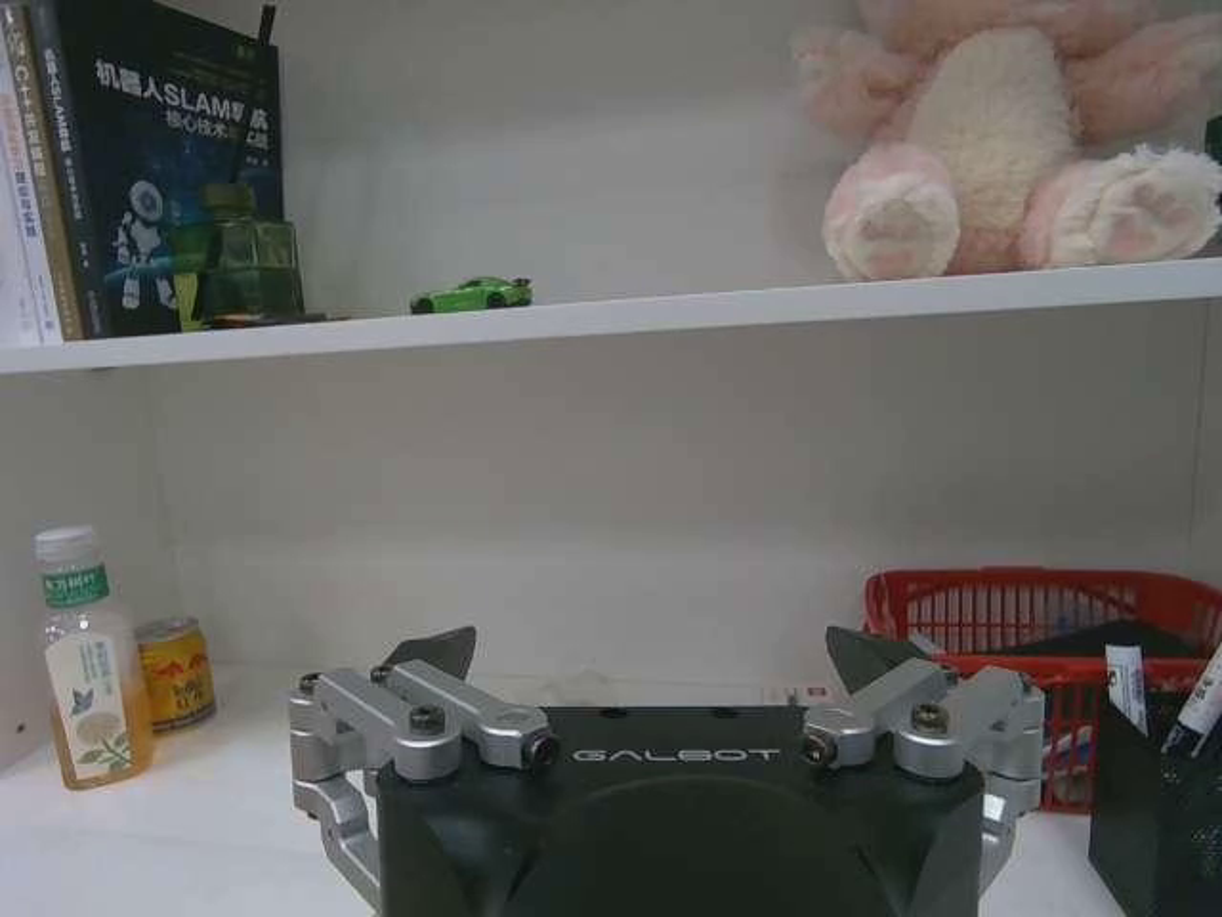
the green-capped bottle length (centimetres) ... 20.5
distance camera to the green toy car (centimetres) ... 49.0
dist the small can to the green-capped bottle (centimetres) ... 8.9
